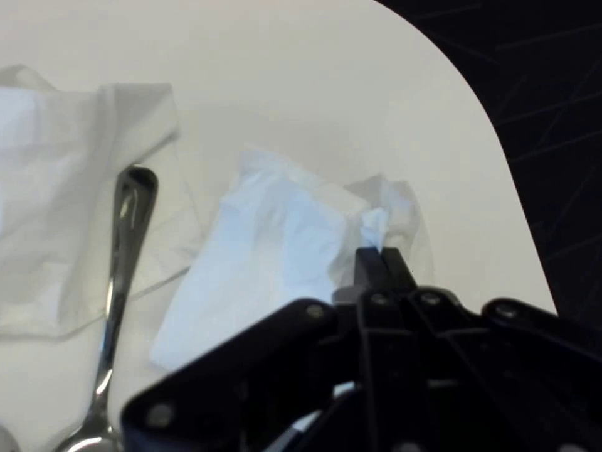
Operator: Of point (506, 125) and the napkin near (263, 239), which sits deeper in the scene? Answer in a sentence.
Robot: That would be point (506, 125).
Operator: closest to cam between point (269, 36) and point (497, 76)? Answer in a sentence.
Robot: Point (269, 36) is in front.
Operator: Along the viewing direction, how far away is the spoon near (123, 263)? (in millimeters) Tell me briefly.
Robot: 214 millimeters from the camera.
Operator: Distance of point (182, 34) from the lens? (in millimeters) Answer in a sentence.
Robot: It's 228 millimeters away.
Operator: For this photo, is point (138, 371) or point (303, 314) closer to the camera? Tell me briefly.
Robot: Closer: point (303, 314)
